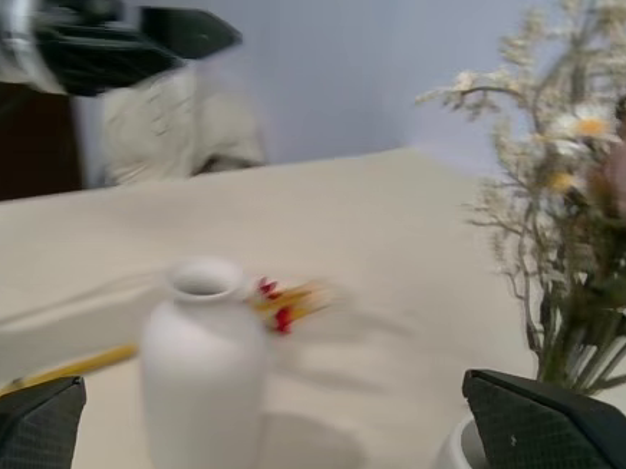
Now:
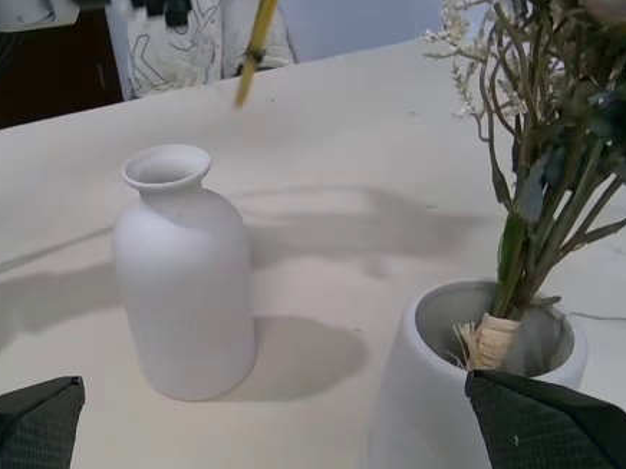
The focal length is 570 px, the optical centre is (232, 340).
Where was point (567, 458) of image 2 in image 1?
on the gripper
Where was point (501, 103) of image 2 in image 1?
[535, 270]
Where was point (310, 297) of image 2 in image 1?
[306, 395]
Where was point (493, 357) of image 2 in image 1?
out of view
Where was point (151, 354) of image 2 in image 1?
[164, 451]
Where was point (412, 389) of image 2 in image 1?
out of view
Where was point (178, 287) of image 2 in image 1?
[204, 391]
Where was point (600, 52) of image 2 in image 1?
out of view
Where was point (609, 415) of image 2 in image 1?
on the gripper
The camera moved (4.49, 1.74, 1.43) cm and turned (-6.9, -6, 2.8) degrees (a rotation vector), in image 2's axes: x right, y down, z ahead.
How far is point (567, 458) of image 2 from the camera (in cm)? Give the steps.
Same point in image 1: it moves with the camera, so can't triangulate
Estimated depth ≈ 7.3 cm
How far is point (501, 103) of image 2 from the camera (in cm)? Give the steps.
Same point in image 1: (535, 270)
Lens distortion: small
Without the rotation = (535, 270) rotated by (6.9, 6, -2.8) degrees = (619, 174)
Disparity in x = 619 - 501 = 118 px
Pixels from centre = 619 - 232 = 387 px
Depth = (focal length · move right - pixels from centre · move ahead) / disparity = (570 · 4.49 - 387 · 1.43) / 118 = (2559.3 - 553.41) / 118 = 2005.89 / 118 = 17.0 cm
